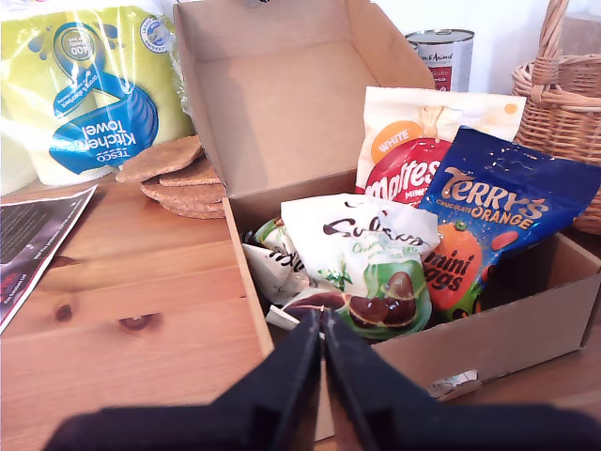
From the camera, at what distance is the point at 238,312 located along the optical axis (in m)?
0.343

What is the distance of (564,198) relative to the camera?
268 millimetres

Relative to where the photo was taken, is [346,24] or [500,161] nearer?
[500,161]

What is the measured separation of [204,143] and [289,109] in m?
0.116

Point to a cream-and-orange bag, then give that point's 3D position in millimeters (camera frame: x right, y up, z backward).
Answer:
(414, 141), at (91, 76, -362)

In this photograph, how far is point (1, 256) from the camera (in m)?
0.449

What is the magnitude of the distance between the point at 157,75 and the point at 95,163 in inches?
5.76

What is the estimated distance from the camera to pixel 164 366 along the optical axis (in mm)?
302

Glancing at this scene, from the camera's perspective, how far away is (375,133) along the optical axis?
37.6 centimetres

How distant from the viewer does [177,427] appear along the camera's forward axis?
0.055 m

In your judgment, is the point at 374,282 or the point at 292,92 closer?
the point at 374,282

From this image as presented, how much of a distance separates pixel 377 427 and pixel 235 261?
1.129ft

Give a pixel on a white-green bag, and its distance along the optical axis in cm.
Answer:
(372, 268), 26.7 cm

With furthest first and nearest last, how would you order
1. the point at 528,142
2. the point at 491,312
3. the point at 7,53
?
the point at 7,53 > the point at 528,142 > the point at 491,312

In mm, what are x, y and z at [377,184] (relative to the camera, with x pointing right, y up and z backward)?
(62, 41, -378)

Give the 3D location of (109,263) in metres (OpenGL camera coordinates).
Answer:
(-0.195, -0.032, -0.421)

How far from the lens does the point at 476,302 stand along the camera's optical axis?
0.274 m

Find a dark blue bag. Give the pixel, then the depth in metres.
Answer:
(498, 215), 0.288 metres

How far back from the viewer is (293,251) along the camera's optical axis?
0.314 metres

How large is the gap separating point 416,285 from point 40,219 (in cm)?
46.5
